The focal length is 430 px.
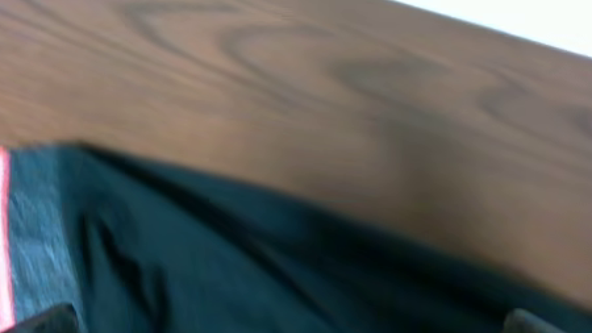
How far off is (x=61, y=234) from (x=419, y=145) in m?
0.29

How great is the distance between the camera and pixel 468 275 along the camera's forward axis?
32.4cm

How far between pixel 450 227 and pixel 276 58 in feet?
0.68

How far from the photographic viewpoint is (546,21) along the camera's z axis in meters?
0.41

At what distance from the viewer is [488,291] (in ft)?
1.05

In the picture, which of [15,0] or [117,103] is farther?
[15,0]

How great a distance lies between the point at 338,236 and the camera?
325mm

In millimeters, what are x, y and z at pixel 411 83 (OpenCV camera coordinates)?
(105, -75, 393)

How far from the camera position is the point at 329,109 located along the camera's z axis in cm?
37.2

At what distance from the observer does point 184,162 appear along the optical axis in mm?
335

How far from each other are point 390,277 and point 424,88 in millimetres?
177

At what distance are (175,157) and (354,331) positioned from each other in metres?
0.19

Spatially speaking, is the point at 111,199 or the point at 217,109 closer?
the point at 111,199

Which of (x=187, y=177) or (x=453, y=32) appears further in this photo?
(x=453, y=32)

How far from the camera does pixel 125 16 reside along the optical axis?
387 mm

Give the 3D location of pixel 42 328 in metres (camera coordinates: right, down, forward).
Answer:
(-0.050, 0.032, 0.081)

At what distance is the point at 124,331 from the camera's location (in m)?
0.27

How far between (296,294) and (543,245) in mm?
205

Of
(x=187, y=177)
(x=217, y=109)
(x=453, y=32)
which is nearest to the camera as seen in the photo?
(x=187, y=177)

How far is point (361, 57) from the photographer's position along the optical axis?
0.40m

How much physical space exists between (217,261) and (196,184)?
62mm

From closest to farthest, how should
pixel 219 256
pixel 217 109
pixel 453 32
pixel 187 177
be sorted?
1. pixel 219 256
2. pixel 187 177
3. pixel 217 109
4. pixel 453 32

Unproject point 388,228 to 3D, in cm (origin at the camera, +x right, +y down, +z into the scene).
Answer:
(7.2, 4.8, 33.2)
